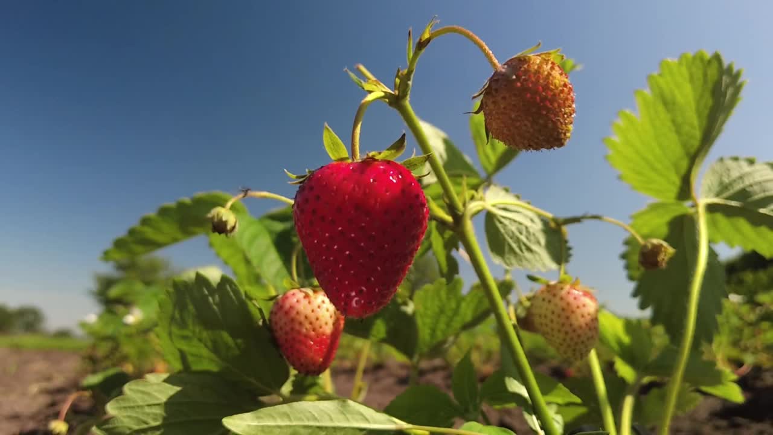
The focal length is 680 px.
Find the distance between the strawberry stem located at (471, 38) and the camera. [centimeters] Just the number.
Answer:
16.6
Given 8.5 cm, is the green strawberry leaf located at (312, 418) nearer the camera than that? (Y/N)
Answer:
N
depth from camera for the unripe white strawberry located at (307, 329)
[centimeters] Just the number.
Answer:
20.4
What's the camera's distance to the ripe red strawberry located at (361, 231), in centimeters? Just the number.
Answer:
16.7
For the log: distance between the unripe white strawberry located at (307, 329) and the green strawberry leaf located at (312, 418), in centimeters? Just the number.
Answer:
4.5
